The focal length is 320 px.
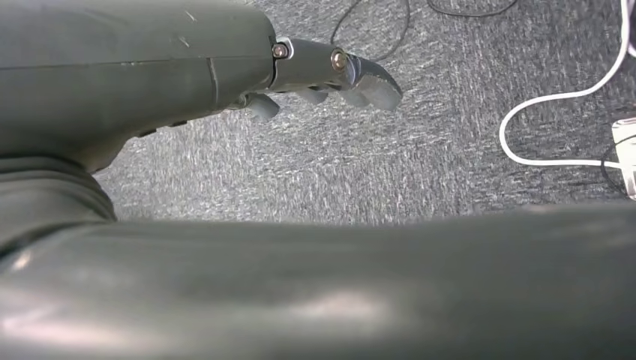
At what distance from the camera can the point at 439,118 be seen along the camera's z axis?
1.173ft

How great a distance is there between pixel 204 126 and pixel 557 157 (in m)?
0.508

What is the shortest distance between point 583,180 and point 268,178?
1.224 feet

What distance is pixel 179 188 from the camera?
603mm

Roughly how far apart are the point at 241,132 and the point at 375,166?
23.4 cm

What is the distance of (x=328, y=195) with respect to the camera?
1.423ft

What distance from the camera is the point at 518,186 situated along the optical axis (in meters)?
0.318

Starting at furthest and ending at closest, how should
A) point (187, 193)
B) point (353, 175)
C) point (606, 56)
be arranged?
1. point (187, 193)
2. point (353, 175)
3. point (606, 56)

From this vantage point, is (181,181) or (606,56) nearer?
(606,56)

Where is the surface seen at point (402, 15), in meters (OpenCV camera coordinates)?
(0.098, -0.190, 0.376)

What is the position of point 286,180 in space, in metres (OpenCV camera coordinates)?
(-0.047, 0.004, 0.471)

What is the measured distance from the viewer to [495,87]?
1.075 ft

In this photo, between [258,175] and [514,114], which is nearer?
[514,114]

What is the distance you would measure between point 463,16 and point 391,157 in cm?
17.0

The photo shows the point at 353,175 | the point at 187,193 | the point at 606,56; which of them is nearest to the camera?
the point at 606,56

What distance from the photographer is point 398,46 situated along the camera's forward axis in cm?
38.1

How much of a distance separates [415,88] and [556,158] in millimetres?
157

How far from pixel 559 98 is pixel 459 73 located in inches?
3.74

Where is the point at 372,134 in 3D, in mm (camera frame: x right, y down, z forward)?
(66, -53, 400)

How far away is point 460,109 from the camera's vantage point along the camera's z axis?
0.346 meters

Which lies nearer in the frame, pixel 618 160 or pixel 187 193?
pixel 618 160

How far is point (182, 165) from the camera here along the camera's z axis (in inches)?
23.50

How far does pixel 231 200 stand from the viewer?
532 mm
